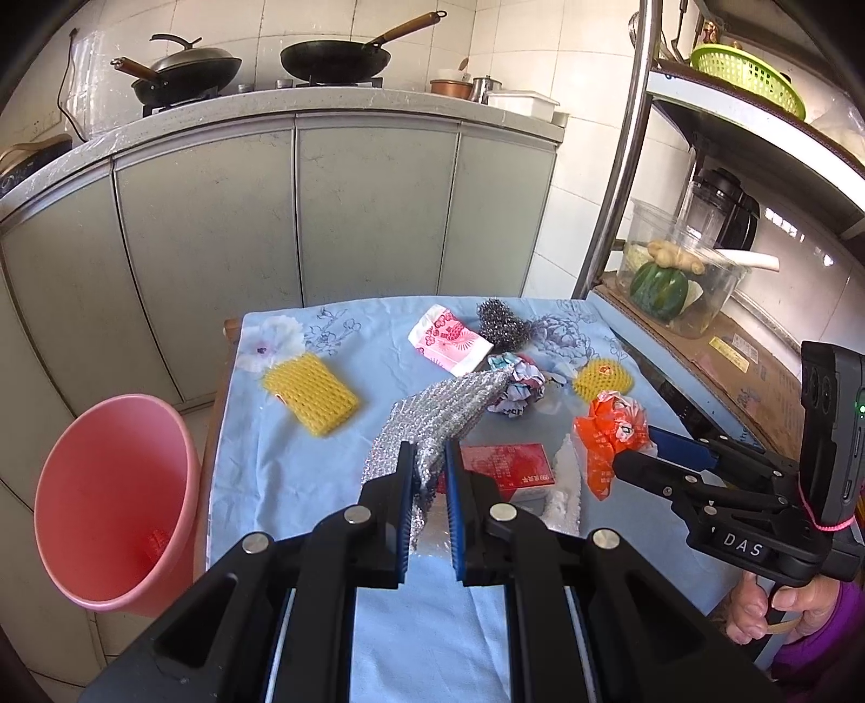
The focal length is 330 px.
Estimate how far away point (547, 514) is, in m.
0.22
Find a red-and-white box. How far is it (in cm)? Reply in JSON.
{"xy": [520, 469], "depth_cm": 24.0}
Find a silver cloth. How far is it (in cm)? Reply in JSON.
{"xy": [443, 413], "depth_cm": 15.0}
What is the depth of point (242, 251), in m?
0.61
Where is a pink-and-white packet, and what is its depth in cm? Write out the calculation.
Location: (439, 335)
Edge pixels: (420, 319), (478, 366)
Size in the image = sqrt((478 - 420)**2 + (366 - 319)**2) = 75 px
Physical size ~ 8.0 cm
Distance from the camera = focal length * physical size / size in the image = 330 * 8.0 / 75 = 35.2 cm
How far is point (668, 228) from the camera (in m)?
0.34
